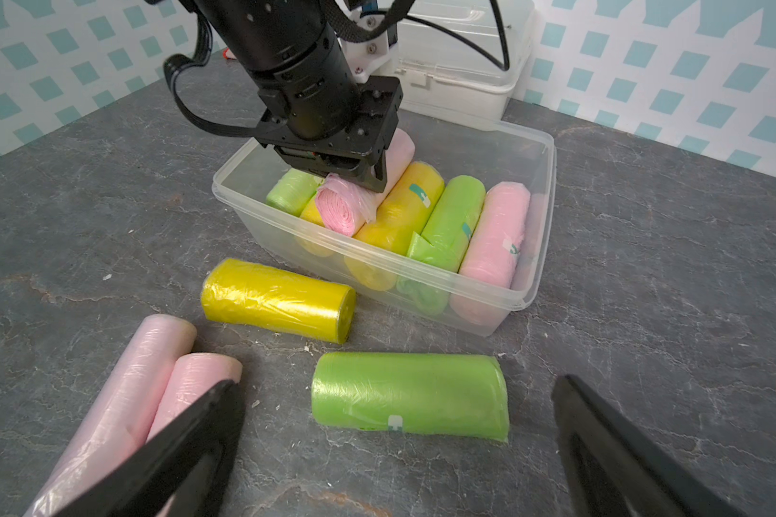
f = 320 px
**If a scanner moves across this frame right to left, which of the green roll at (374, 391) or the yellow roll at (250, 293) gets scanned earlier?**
the green roll

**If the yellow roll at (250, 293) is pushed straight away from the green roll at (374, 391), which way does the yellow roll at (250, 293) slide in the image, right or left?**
left

